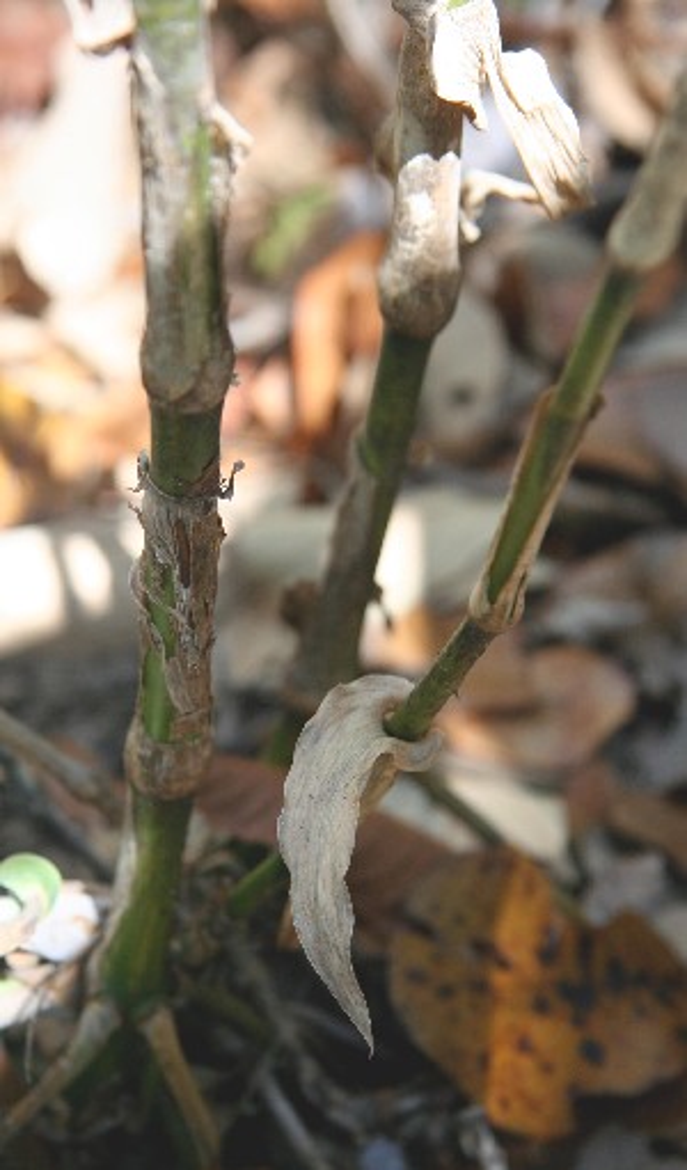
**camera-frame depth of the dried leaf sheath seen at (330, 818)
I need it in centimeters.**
34.5 centimeters

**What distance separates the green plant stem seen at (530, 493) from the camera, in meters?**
0.328 meters

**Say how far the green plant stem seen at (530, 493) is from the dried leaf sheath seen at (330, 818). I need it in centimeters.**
5.5 centimeters

